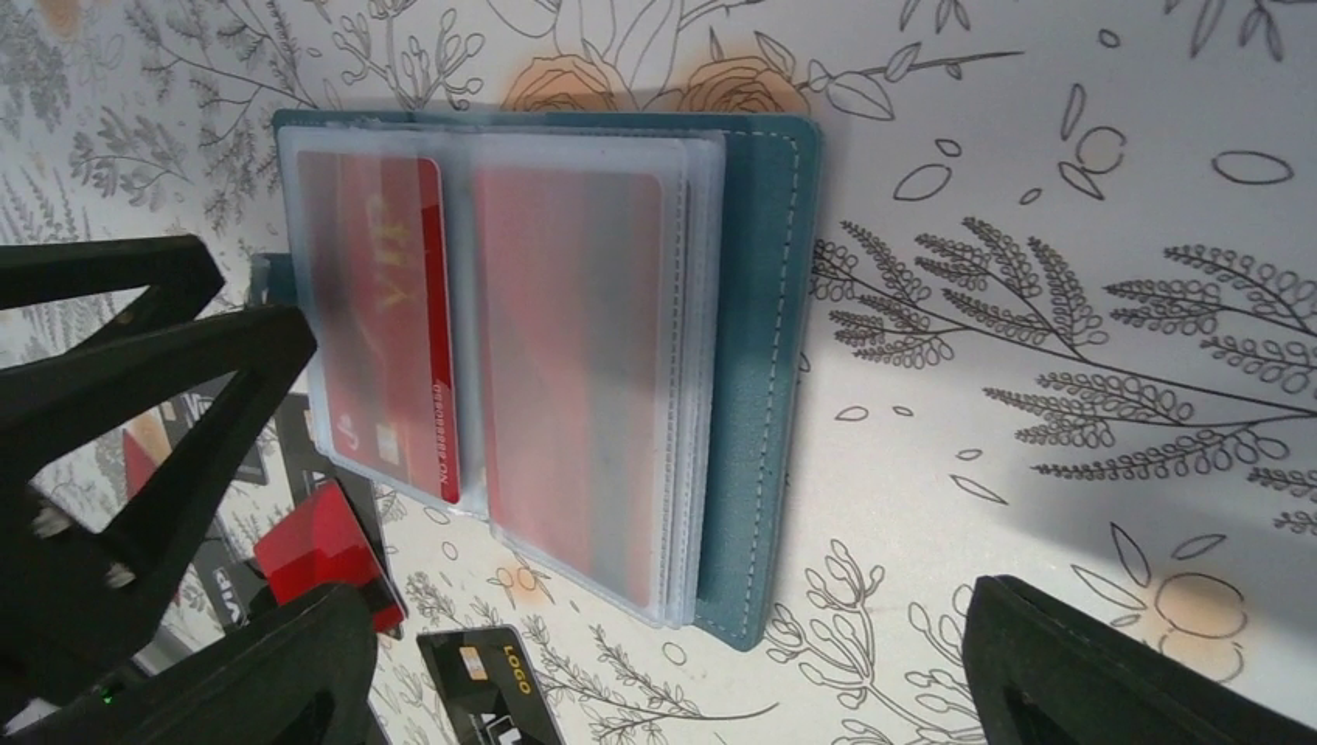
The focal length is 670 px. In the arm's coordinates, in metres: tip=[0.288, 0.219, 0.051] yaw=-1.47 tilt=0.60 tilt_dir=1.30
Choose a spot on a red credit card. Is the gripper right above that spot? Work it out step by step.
Red credit card: at (368, 193)
Going straight down, the gripper lands at: (785, 515)
Gap right in the picture ≈ -0.103 m
Gap up in the picture ≈ 0.063 m
Picture right, in the arm's axes = (cos(yaw), sin(yaw)) = (cos(-1.47), sin(-1.47)) = (0.101, -0.995)
Picture up, in the arm's axes = (-sin(yaw), cos(yaw)) = (0.995, 0.101)
Move = gap right · picture right + gap up · picture up = -0.103 · (0.101, -0.995) + 0.063 · (0.995, 0.101) = (0.052, 0.109) m
Goal = tip + move = (0.288, 0.219) + (0.052, 0.109) = (0.340, 0.328) m
Distance to move = √(0.052² + 0.109²) = 0.121 m
Lined up (within 0.02 m)? 0.121 ≥ 0.02, so no
